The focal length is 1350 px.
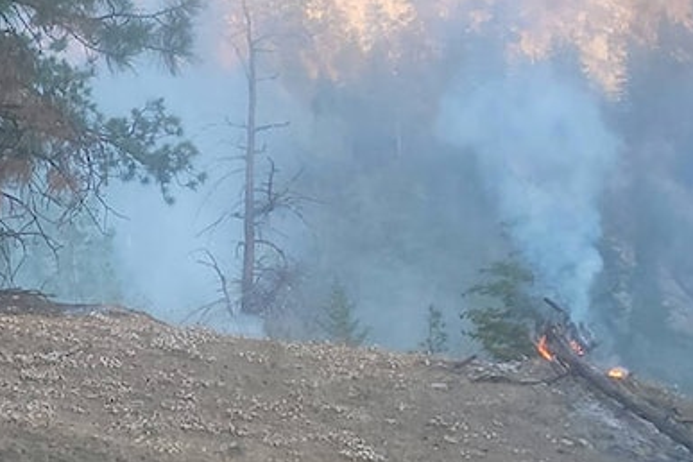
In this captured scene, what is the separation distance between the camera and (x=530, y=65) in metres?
64.4

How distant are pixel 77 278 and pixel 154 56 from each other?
4251 centimetres

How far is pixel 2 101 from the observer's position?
7.85 metres

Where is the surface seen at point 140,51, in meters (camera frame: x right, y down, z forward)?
(-1.15, -1.01, 7.68)

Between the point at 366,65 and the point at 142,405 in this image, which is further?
the point at 366,65

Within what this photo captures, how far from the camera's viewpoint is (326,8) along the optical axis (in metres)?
69.2

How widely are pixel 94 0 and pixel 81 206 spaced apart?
1158mm

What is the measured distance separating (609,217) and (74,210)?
42.9m

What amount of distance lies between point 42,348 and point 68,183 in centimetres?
759

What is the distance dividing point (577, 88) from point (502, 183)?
7369 millimetres

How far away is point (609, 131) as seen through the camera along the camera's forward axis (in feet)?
184

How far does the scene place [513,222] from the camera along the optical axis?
43095mm

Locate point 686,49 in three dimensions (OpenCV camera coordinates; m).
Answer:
(14.73, -7.85, 58.46)

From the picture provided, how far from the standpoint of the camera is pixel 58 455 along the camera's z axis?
9.45 meters

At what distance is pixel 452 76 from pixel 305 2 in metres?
10.6

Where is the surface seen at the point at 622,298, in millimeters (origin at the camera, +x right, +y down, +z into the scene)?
(9357, 2278, 45423)

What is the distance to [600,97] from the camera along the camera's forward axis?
5792cm

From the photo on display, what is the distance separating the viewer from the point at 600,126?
56.2 meters

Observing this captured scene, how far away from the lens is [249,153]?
92.9 feet
